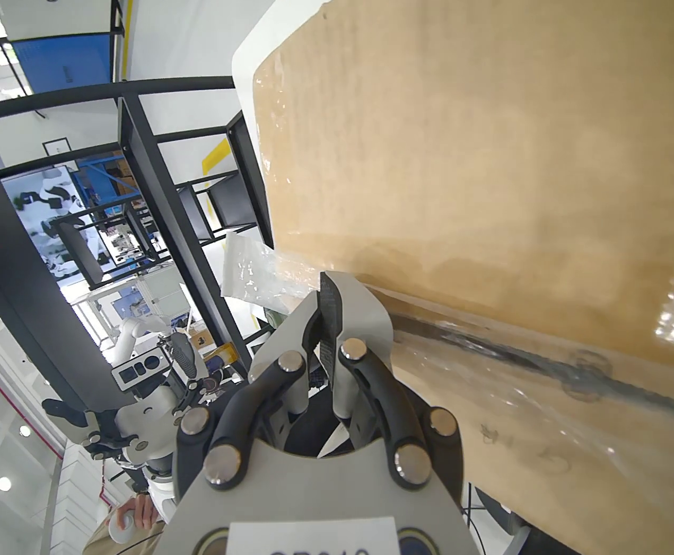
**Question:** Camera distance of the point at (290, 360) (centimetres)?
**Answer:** 8.1 cm

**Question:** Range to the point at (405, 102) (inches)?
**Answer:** 3.2 in

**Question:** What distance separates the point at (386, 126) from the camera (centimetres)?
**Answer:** 9.0 cm

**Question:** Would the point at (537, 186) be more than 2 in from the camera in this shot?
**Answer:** Yes

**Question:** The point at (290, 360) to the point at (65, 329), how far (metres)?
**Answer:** 0.771 m

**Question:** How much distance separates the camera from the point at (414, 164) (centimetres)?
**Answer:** 8.7 cm

